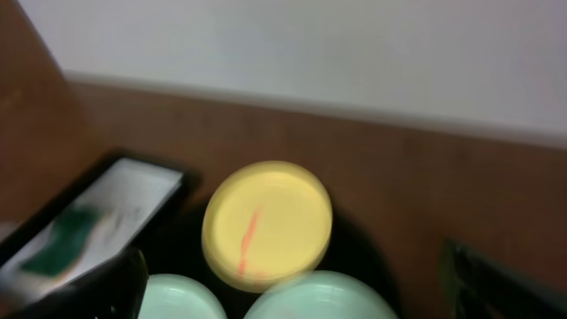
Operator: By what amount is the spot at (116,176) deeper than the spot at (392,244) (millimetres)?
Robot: 129 millimeters.
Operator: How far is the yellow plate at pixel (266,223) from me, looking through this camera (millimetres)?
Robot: 435 millimeters.
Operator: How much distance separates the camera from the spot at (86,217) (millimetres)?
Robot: 471 millimeters.
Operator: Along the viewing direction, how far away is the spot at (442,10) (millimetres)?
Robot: 473 millimeters.
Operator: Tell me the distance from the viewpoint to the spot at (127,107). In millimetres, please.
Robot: 720 millimeters.
